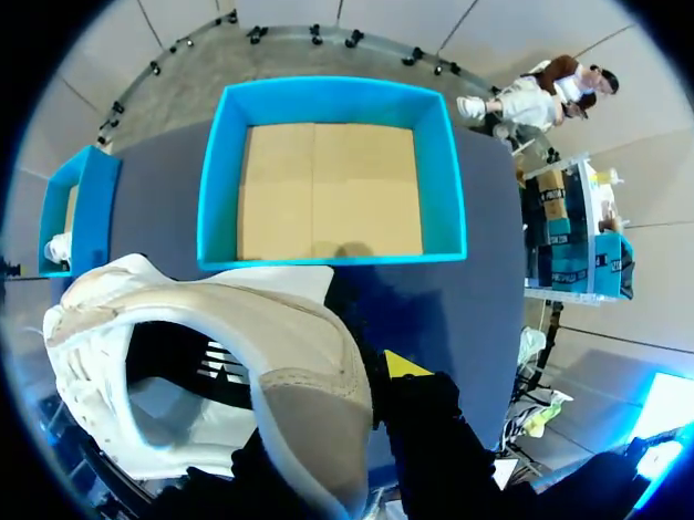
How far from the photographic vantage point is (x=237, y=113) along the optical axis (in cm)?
33.0

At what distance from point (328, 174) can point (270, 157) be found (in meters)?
0.12

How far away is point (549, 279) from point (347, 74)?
1841 millimetres

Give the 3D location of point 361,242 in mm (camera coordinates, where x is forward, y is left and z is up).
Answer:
(425, -26, 31)

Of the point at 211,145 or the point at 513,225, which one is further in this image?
the point at 513,225

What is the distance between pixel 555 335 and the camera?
4.242 ft

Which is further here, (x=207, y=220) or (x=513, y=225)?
(x=513, y=225)

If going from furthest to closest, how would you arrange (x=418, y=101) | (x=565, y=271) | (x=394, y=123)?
1. (x=565, y=271)
2. (x=394, y=123)
3. (x=418, y=101)

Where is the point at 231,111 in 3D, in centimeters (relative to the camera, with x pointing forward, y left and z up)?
(30.6, 20.3, 25.6)

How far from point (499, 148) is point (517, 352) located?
56.9 centimetres

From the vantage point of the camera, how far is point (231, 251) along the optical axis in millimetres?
373

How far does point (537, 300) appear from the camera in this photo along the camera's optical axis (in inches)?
54.63

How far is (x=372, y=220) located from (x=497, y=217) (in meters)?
0.32

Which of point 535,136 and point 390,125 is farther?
point 535,136

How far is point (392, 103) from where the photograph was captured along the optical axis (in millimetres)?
353

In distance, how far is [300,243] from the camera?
0.41 metres

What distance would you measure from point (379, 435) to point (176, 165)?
0.77 meters

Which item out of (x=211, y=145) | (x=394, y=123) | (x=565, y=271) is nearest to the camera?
(x=211, y=145)

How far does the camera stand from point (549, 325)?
140.1 centimetres

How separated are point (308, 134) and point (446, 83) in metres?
1.71

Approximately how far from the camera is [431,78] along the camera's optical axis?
1318 mm

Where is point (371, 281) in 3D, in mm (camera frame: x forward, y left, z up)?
(431, -45, -40)

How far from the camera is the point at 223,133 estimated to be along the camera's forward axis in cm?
29.3
